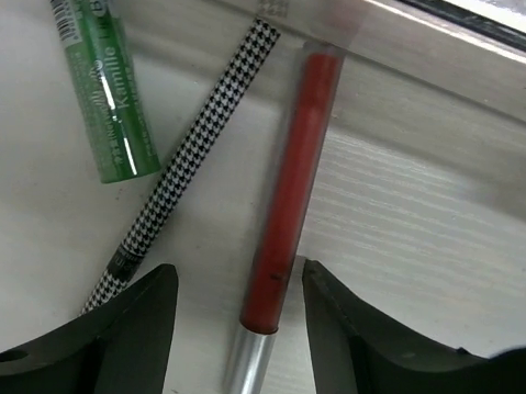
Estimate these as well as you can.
| Euclidean distance to the slanted black-and-white houndstooth pencil at (192, 158) from fingertips | 0.04 m. |
| gripper tip distance to the short green plastic stick at (99, 70) | 0.08 m. |
